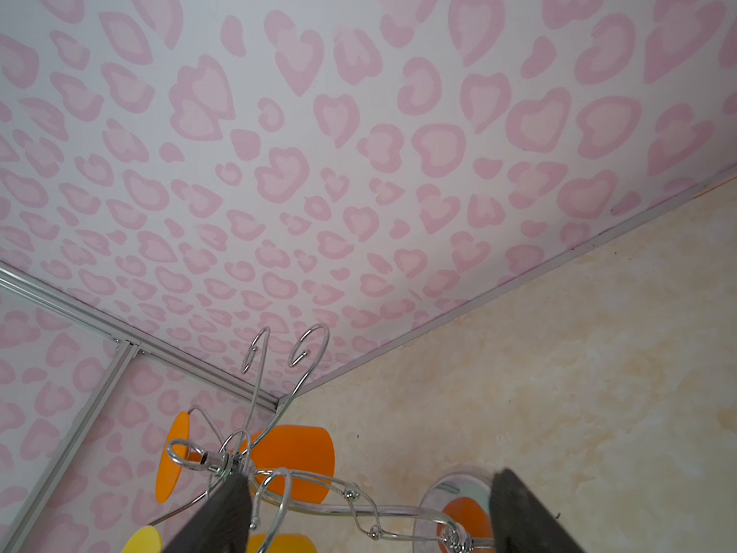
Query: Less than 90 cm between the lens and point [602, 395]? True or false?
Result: true
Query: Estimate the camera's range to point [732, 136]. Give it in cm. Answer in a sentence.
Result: The distance between the lens and point [732, 136] is 42.4 cm.
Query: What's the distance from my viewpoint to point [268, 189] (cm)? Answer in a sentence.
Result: The z-distance from the camera to point [268, 189] is 55.0 cm.
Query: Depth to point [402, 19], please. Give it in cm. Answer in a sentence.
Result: From the viewpoint of this photo, point [402, 19] is 38.7 cm away.
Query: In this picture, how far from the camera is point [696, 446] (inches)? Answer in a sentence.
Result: Point [696, 446] sits 12.6 in from the camera.
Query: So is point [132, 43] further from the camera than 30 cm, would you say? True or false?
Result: true
